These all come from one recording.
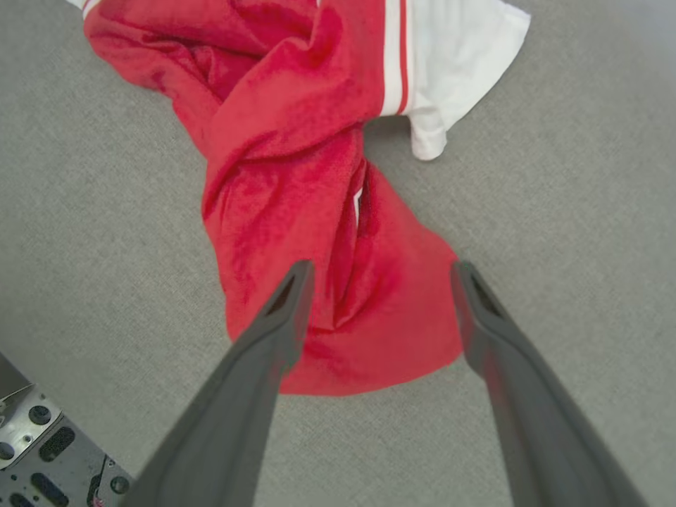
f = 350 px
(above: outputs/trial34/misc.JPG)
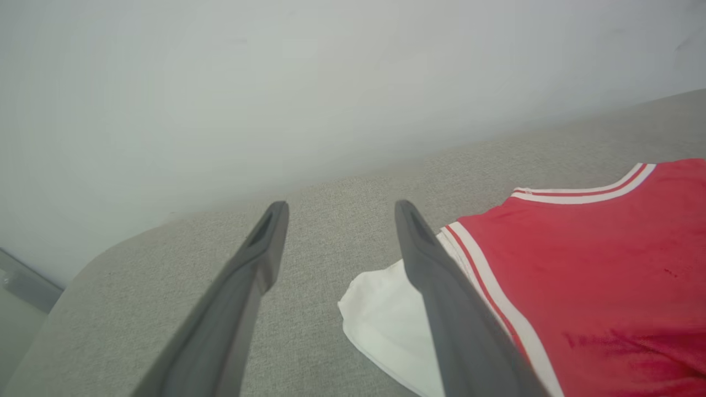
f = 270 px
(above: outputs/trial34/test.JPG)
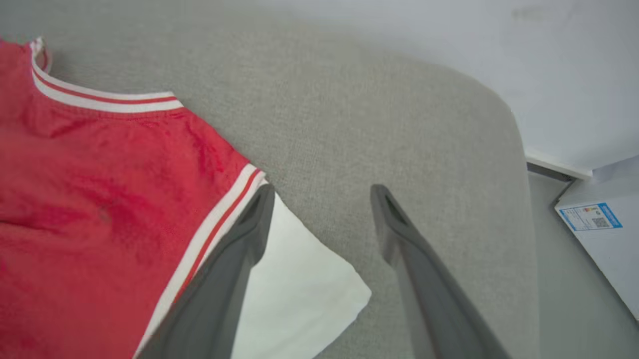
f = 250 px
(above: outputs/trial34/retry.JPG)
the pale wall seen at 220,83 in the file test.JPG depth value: 400 millimetres
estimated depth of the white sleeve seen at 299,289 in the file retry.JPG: 178 millimetres
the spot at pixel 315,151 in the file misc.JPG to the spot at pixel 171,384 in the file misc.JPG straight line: 183 millimetres
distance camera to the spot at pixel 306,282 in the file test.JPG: 242 millimetres
